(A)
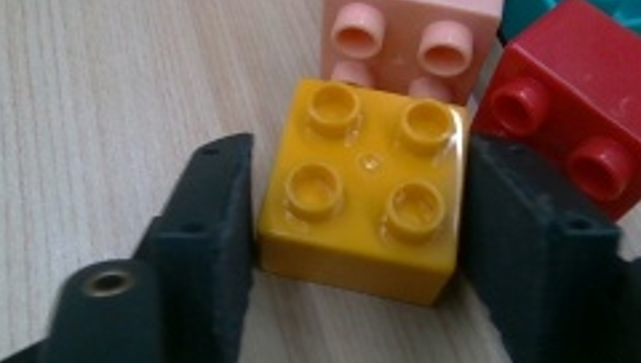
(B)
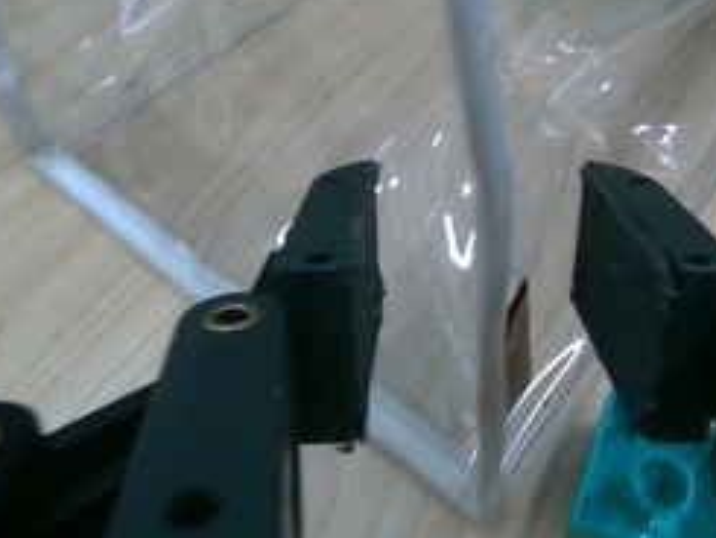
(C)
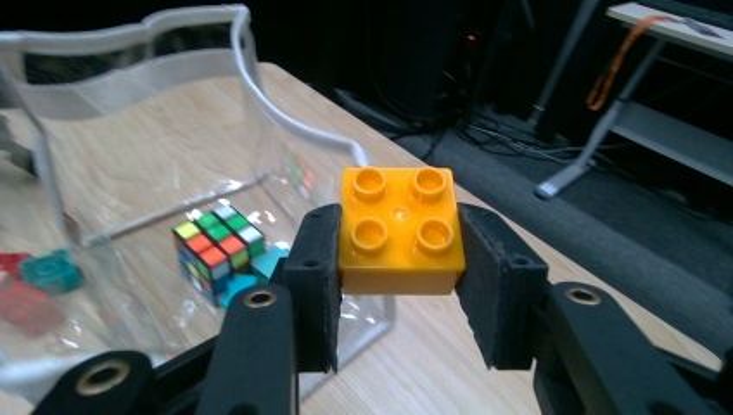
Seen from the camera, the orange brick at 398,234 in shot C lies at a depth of 0.096 m.
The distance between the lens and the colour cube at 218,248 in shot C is 0.309 m.
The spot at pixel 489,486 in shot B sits 0.154 m from the camera.
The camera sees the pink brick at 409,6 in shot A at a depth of 0.099 m.
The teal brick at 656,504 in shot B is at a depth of 0.128 m.
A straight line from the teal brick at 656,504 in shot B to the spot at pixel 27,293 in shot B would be 0.186 m long.
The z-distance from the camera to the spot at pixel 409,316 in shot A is 0.105 m.
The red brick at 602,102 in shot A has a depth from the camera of 0.090 m.
